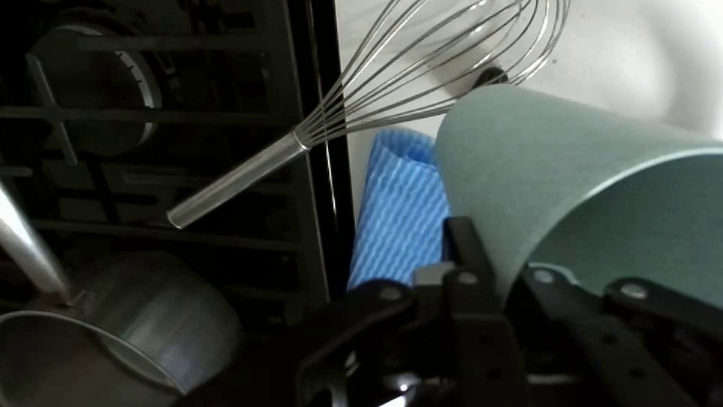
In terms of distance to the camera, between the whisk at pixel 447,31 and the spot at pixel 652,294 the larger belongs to the whisk at pixel 447,31.
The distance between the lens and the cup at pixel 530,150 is 156 mm.
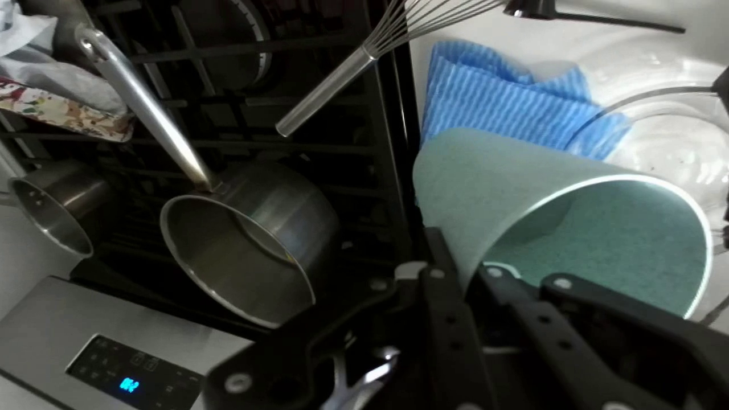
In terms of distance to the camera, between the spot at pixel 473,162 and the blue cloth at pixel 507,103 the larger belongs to the blue cloth at pixel 507,103.
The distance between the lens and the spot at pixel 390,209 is 447 mm.
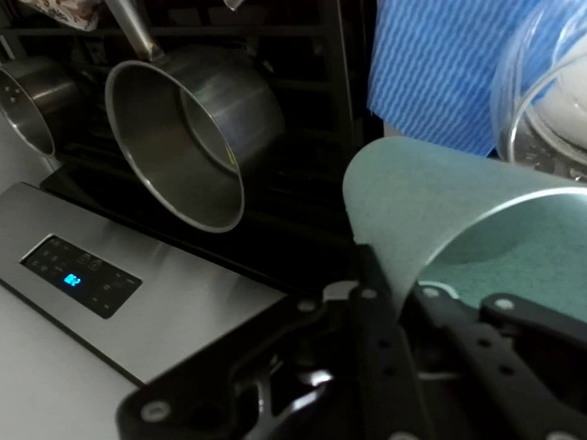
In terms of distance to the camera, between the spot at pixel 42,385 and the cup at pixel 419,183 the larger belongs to the spot at pixel 42,385.
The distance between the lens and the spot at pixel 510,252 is 197 mm.
